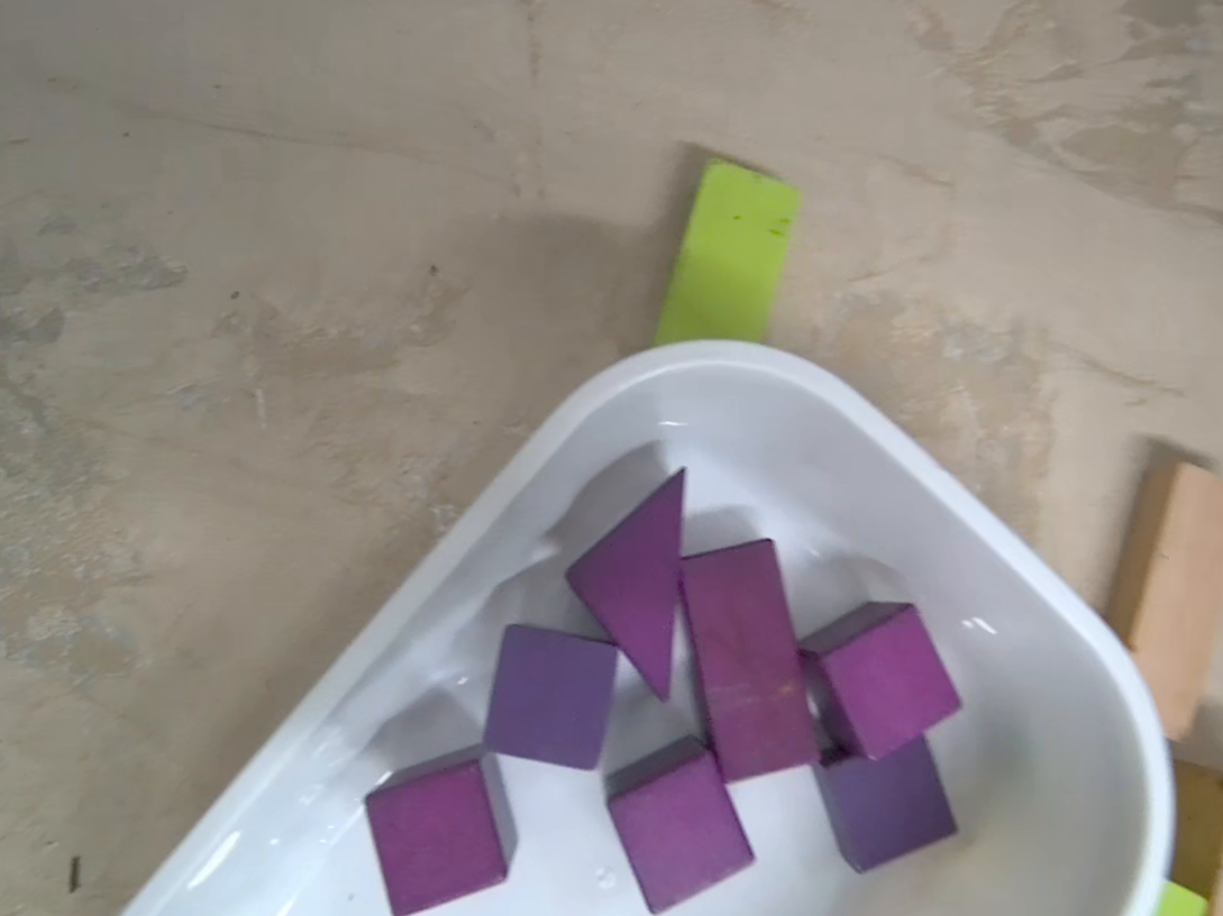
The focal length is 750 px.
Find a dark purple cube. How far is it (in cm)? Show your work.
Pixel: (549, 702)
Opposite edges: (493, 685), (609, 708)
Apparent size = √((609 - 493)² + (708 - 685)²) = 118 px
Actual size ≈ 2.9 cm
Distance from the camera = focal length · actual size / apparent size = 750 · 2.9 / 118 = 18.4 cm
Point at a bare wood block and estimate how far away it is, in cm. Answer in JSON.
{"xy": [1194, 510], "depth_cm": 22.7}
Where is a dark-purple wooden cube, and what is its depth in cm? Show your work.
Pixel: (879, 674)
Opposite edges: (823, 705), (934, 649)
Apparent size = √((934 - 823)² + (705 - 649)²) = 124 px
Actual size ≈ 3.3 cm
Distance from the camera = focal length · actual size / apparent size = 750 · 3.3 / 124 = 20.0 cm
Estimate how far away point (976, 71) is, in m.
0.246
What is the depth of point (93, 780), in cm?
21.1
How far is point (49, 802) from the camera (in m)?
0.209
